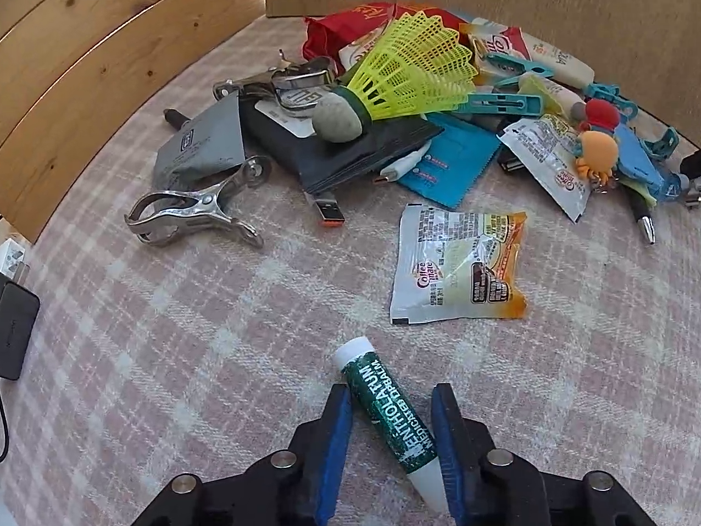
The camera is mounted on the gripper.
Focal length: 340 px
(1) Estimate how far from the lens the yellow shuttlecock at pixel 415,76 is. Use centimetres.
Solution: 13.0
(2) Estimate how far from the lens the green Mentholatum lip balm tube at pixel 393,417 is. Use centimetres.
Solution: 11.4
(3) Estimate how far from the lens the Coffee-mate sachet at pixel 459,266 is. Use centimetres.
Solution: 13.4
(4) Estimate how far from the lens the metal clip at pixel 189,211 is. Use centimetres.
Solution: 14.0
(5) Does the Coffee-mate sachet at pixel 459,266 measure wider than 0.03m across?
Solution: Yes
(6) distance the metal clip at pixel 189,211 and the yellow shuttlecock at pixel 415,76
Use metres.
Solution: 0.125
